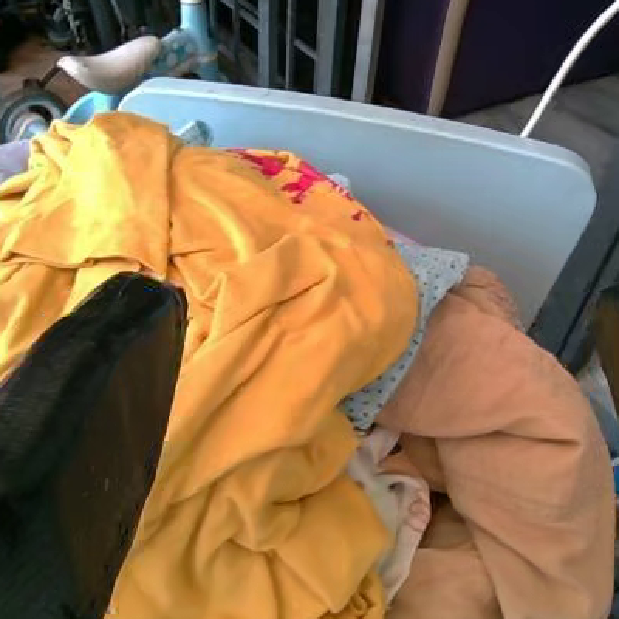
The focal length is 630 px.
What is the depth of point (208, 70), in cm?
114.9
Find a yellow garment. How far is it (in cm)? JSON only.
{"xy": [260, 542], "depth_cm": 19.5}
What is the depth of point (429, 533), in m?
0.252
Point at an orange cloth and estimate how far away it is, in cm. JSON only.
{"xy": [499, 423], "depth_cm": 24.5}
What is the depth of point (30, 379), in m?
0.067
